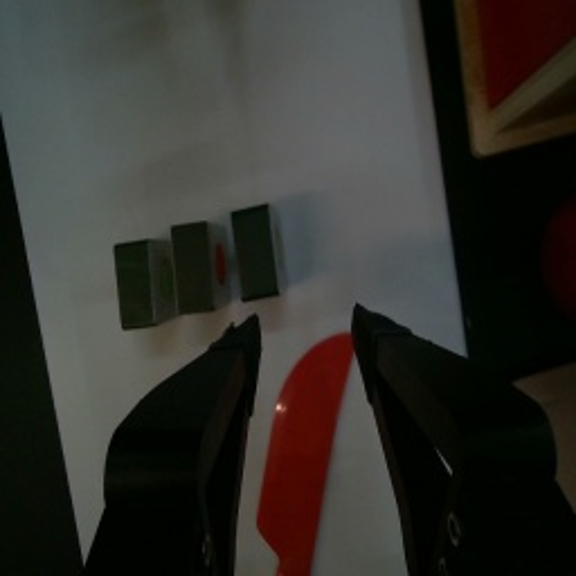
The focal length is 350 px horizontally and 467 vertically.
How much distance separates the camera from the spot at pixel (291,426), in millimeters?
I'd say 217 millimeters.

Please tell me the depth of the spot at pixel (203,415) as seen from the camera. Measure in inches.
Its depth is about 3.1 inches.

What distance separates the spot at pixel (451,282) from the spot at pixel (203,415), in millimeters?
It comes to 170 millimeters.

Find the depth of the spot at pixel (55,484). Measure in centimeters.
About 23.4 centimeters from the camera.

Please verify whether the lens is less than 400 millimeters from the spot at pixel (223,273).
yes

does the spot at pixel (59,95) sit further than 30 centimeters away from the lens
no

